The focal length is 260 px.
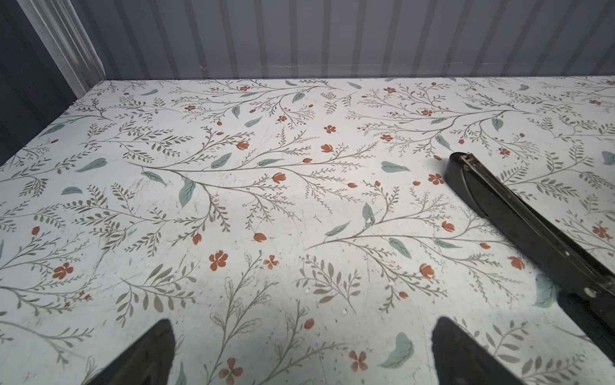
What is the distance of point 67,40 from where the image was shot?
1.385ft

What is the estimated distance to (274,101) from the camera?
15.78 inches

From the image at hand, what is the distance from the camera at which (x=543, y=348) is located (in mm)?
183

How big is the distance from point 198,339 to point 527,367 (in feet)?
0.720

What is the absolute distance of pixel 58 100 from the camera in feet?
1.419

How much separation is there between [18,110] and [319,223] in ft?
1.542

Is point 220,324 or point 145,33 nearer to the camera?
point 220,324

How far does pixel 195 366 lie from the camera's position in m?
0.174

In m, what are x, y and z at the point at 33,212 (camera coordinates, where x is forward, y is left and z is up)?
(0.257, 0.276, -0.018)

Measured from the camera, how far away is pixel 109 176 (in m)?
0.291

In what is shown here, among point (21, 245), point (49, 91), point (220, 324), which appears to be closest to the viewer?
point (220, 324)

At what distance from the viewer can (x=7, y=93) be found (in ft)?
1.162

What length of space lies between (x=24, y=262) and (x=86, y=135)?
183 mm

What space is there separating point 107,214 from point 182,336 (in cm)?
15.1

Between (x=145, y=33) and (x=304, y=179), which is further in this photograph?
(x=145, y=33)

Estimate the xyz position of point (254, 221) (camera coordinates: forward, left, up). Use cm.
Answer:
(25.1, 5.2, -2.5)

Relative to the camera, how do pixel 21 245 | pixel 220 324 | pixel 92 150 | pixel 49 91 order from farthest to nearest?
pixel 49 91 > pixel 92 150 > pixel 21 245 > pixel 220 324

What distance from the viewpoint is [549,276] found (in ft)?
0.707

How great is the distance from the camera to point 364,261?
22.4cm

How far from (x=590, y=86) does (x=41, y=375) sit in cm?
73.7

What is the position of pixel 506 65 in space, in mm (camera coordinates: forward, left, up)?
(485, -370, 220)

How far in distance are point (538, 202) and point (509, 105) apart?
0.627 ft

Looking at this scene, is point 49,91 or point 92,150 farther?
point 49,91
